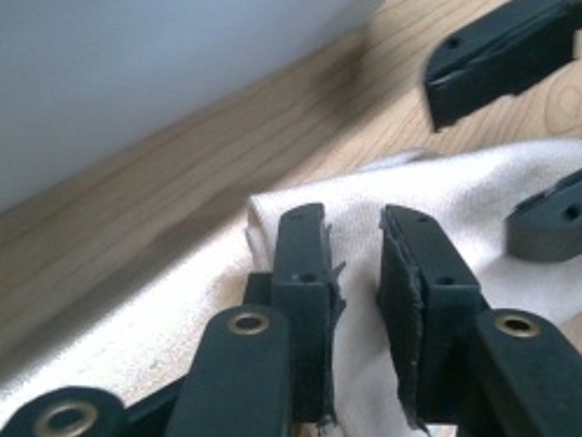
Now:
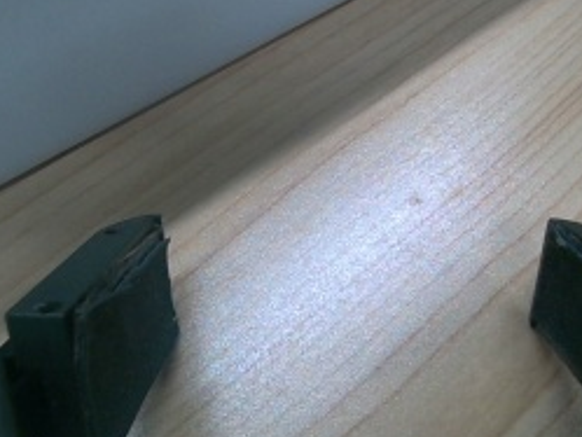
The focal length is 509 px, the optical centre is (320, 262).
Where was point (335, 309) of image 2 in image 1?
out of view
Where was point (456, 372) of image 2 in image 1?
out of view
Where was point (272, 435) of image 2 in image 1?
out of view
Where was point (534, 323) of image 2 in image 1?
on the gripper
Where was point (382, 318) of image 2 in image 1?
out of view
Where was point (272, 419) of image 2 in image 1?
out of view
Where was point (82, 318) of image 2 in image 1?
on the gripper
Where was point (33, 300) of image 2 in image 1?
on the gripper
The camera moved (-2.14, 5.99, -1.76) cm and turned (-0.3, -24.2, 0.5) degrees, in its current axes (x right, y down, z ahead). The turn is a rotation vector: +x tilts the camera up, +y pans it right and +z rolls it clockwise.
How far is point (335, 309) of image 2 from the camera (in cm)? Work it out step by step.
In image 1: out of view, so can't triangulate
Depth by eye ≈ 10.7 cm
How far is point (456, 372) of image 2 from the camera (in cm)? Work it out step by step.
In image 1: out of view, so can't triangulate
Depth by eye ≈ 10.2 cm
